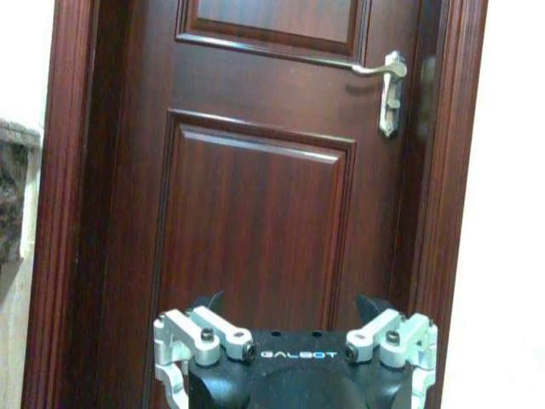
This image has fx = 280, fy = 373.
**Question:** From where this photo was taken, how far away is pixel (x=226, y=257), in millimetres?
**Answer:** About 658 mm.

**Question:** Find the depth of pixel (x=273, y=114). (Unit: millimetres)
**Answer:** About 651 mm.

**Question:** How far into the scene is pixel (x=8, y=223), counting from the camera, in millimetres?
**Answer:** About 522 mm.

